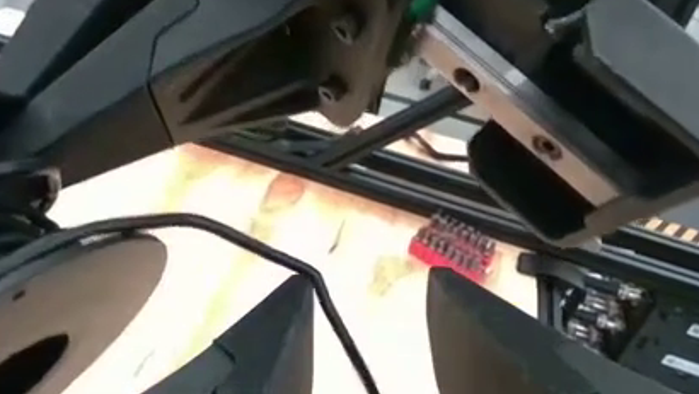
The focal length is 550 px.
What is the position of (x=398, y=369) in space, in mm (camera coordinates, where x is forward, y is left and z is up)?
(395, -34, -123)

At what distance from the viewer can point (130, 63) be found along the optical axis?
0.307 feet

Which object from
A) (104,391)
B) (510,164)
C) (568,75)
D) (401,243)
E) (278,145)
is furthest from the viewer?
(278,145)

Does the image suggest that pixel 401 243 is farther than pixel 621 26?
Yes

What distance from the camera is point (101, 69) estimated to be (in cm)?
9.3

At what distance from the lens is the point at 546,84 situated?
0.097 m

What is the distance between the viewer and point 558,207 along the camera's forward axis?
4.31 inches

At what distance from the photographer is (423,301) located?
458 millimetres

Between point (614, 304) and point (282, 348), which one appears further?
point (614, 304)

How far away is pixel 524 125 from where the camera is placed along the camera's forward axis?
0.100 metres

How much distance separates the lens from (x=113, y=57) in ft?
0.308

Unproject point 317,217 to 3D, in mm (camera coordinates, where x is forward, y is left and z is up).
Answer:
(518, 30, -19)

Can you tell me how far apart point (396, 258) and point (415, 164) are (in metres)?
0.137

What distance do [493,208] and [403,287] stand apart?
0.149 meters

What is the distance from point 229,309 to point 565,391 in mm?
370

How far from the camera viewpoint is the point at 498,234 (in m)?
0.539

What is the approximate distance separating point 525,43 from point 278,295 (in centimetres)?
6.0

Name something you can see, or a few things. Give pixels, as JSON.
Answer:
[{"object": "wire", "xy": [341, 338]}]
